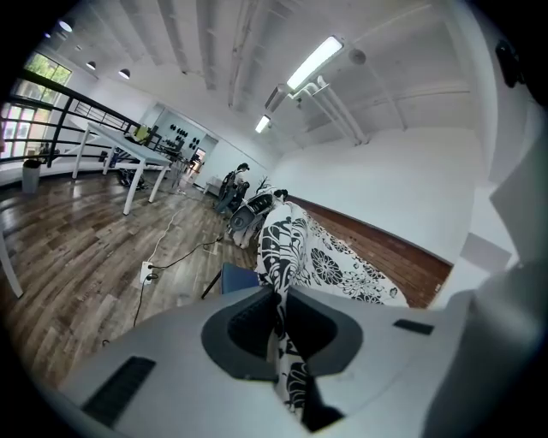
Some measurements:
How far into the scene is the spot at pixel (334, 116), counting from the camera?
[a] 1.67 meters
[b] 3.52 meters
=> [a]
How far into the scene is the spot at pixel (205, 199), counting from the camera?
[a] 3.82 meters
[b] 2.15 meters
=> [a]
How far away does the spot at pixel (325, 109) sit from the point where this was shot?
[a] 1.59 meters
[b] 0.75 meters
=> [a]
Work out how far the spot at pixel (344, 206) is from the camera's viewpoint.
[a] 4.09 meters
[b] 1.67 meters
[c] 2.61 meters
[d] 6.40 meters
=> [b]
